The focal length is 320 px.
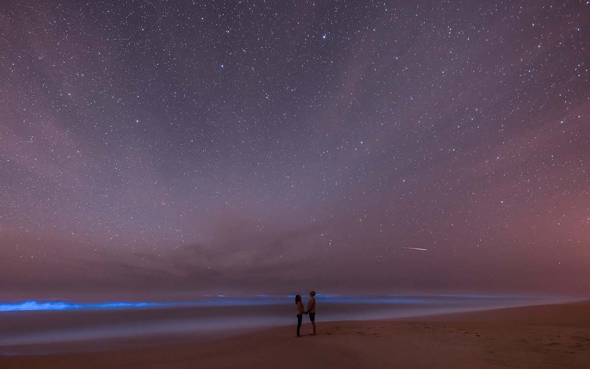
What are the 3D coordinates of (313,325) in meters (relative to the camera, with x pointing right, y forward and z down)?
(0.78, 13.12, 5.81)

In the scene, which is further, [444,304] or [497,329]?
[444,304]

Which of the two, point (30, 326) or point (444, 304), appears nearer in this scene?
point (30, 326)

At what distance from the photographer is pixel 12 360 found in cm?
1065

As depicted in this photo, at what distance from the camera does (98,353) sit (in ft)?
38.5

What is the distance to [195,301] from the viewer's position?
74.1m

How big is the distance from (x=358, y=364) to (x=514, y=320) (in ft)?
46.0

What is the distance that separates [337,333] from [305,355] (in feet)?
14.8

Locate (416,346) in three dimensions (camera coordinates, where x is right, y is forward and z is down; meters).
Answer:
(3.94, 10.34, 5.25)

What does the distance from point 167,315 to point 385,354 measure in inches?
1131

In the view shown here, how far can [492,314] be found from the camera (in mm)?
22969

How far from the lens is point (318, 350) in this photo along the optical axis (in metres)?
10.0

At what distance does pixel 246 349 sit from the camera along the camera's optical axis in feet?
36.5

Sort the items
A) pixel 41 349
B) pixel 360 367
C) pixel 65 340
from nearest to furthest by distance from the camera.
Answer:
pixel 360 367, pixel 41 349, pixel 65 340

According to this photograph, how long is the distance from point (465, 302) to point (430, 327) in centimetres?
3935

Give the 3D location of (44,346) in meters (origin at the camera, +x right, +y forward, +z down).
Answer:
(-11.13, 14.17, 7.17)

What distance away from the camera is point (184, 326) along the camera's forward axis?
70.0ft

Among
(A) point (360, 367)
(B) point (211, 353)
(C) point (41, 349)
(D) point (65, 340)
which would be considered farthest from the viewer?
(D) point (65, 340)

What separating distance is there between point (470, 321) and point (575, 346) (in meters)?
9.92

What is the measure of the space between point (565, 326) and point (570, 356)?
6.99 meters

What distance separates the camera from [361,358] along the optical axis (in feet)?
29.4

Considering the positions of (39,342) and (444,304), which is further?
(444,304)

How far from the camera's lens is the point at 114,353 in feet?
38.0
